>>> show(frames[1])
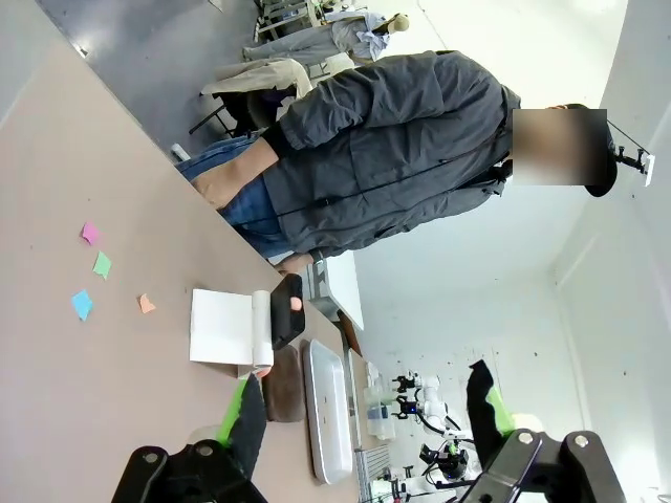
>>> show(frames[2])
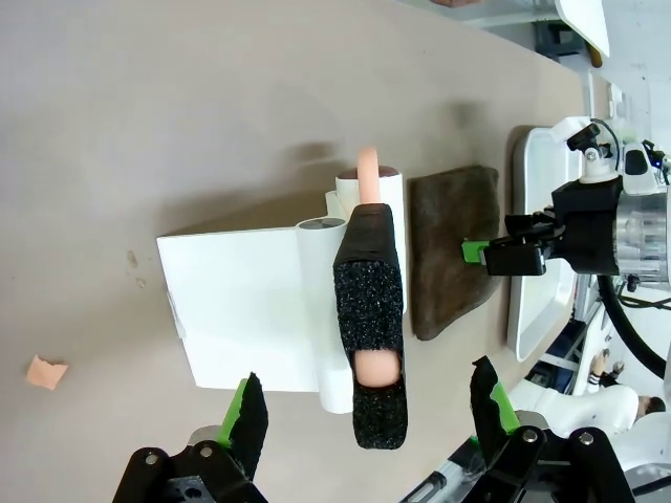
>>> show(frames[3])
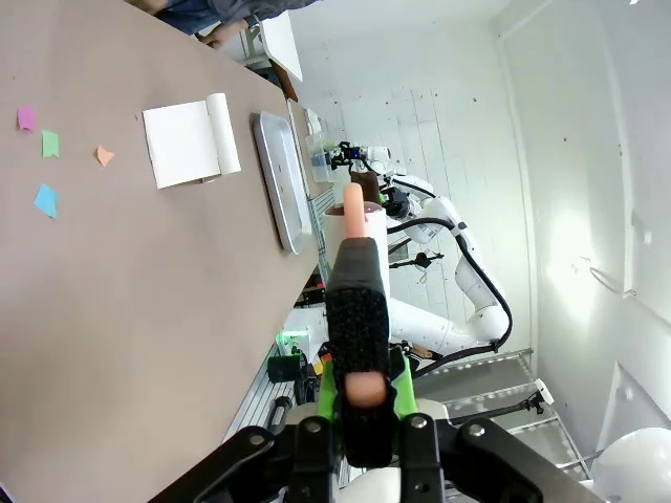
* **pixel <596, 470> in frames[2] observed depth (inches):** 2.7
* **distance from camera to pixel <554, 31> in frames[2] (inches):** 94.8
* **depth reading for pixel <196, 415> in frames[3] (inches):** 16.6
